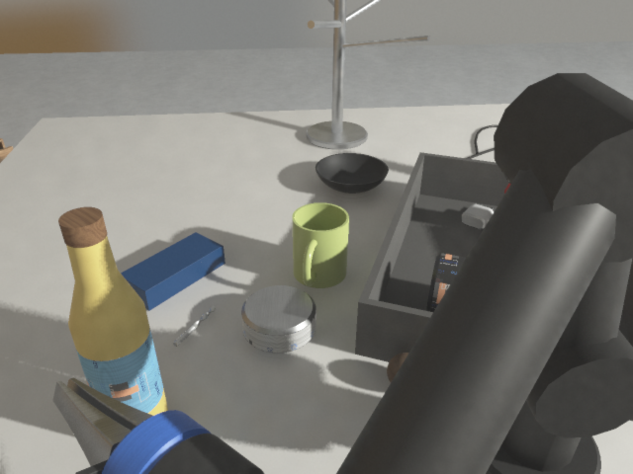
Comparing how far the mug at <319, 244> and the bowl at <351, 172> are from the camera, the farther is the bowl.
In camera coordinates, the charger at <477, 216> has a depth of 79.5 cm.
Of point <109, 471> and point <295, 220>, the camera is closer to point <109, 471>.
